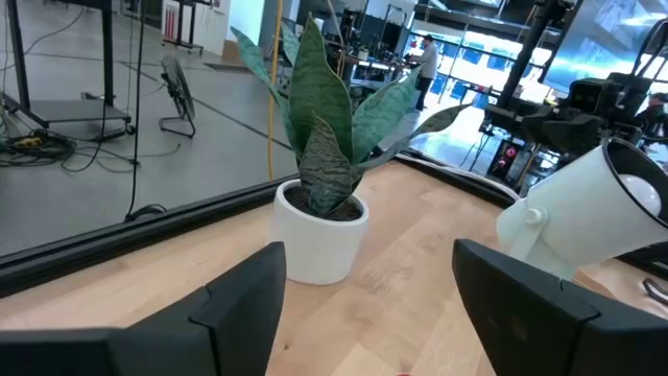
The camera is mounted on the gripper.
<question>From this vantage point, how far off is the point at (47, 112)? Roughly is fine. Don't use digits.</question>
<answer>Two hundred fourteen centimetres</answer>
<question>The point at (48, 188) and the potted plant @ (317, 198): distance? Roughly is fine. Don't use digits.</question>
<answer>Two hundred five centimetres</answer>
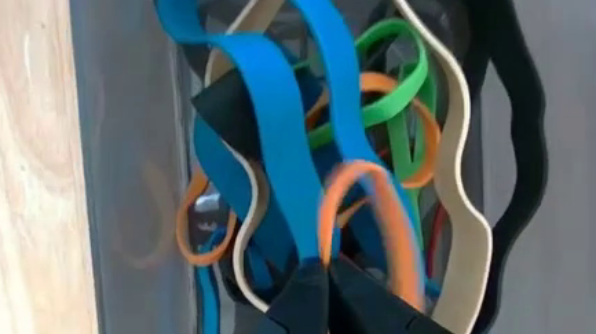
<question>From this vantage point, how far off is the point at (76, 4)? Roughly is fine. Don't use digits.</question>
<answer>Seventeen centimetres</answer>
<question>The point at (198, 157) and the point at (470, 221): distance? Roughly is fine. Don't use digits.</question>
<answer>Nine centimetres</answer>
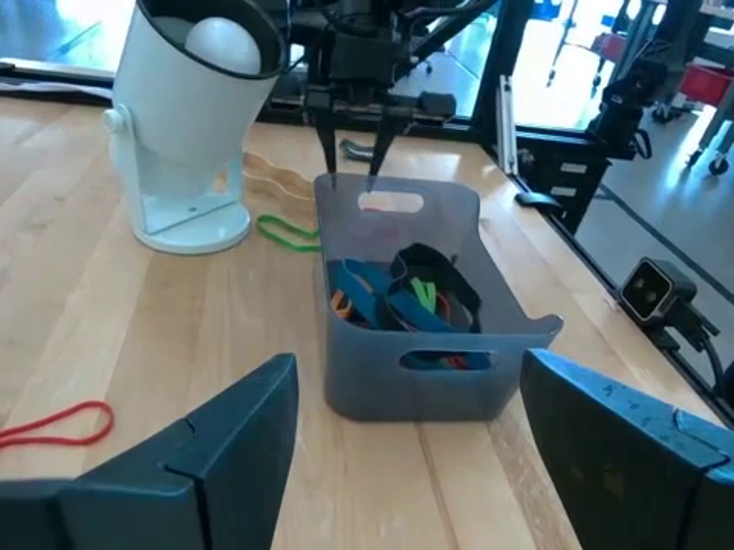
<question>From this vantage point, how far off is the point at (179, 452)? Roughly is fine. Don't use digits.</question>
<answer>Six centimetres</answer>
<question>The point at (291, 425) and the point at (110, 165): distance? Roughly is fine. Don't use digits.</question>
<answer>Fifty-four centimetres</answer>
